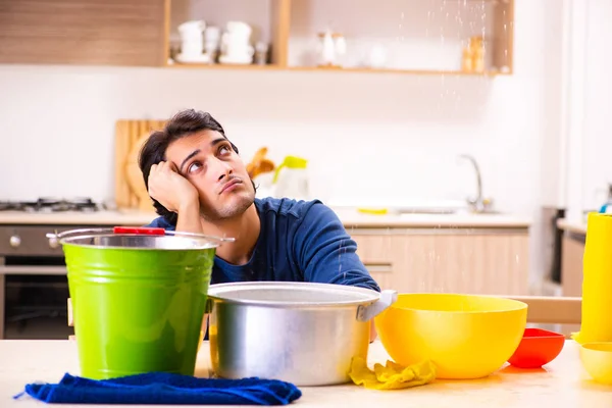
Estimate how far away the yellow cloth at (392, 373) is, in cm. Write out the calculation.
Endpoints: (349, 372), (435, 377)
Real size ≈ 15.8 cm
Apparent size = sqrt((435 - 349)^2 + (377 - 372)^2) = 86 px
Focal length ≈ 1300 px
Distance from the camera = focal length * real size / apparent size = 1300 * 15.8 / 86 = 238.8 cm
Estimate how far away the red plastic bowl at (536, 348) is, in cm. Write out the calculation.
Endpoints: (508, 361), (564, 337)
Real size ≈ 12.2 cm
Apparent size = sqrt((564 - 508)^2 + (361 - 337)^2) = 61 px
Distance from the camera = focal length * real size / apparent size = 1300 * 12.2 / 61 = 260.0 cm
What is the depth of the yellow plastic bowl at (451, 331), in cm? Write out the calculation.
Endpoints: (375, 324), (526, 324)
Real size ≈ 28.2 cm
Apparent size = 526 - 375 = 151 px
Distance from the camera = focal length * real size / apparent size = 1300 * 28.2 / 151 = 242.8 cm
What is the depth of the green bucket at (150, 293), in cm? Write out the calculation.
Endpoints: (48, 237), (228, 238)
Real size ≈ 31.9 cm
Apparent size = sqrt((228 - 48)^2 + (238 - 237)^2) = 180 px
Distance from the camera = focal length * real size / apparent size = 1300 * 31.9 / 180 = 230.4 cm
